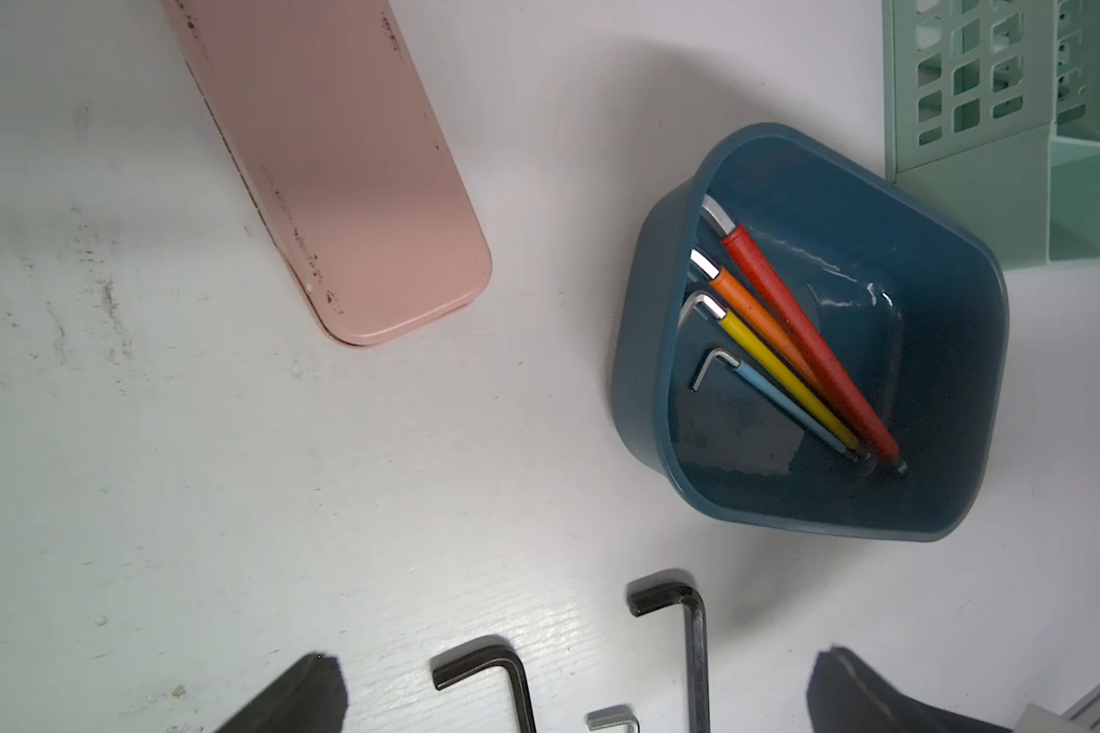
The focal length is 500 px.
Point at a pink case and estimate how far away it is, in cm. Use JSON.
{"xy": [286, 26], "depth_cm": 16.9}
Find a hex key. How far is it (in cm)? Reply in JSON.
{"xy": [497, 655], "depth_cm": 24.2}
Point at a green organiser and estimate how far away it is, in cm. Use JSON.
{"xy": [1052, 85], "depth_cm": 26.6}
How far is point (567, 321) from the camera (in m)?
0.251
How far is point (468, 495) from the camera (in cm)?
23.5
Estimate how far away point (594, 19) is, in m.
0.246
